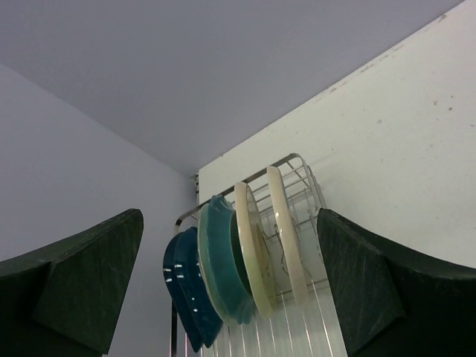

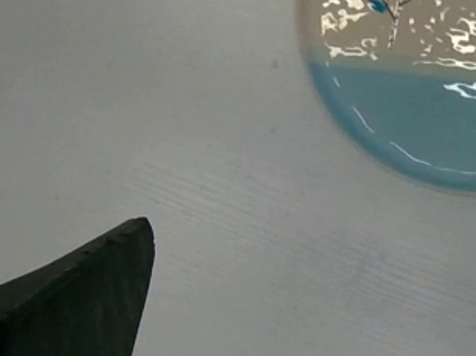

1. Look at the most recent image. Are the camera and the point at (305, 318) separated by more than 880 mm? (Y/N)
N
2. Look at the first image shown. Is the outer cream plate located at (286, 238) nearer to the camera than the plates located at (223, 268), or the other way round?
The outer cream plate
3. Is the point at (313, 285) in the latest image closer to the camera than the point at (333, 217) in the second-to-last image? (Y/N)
N
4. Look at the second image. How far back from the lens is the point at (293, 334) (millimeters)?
367 mm
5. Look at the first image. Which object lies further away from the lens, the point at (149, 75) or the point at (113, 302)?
The point at (149, 75)
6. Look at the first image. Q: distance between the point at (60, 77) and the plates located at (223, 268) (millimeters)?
498 mm
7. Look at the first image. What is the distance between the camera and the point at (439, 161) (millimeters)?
433 mm
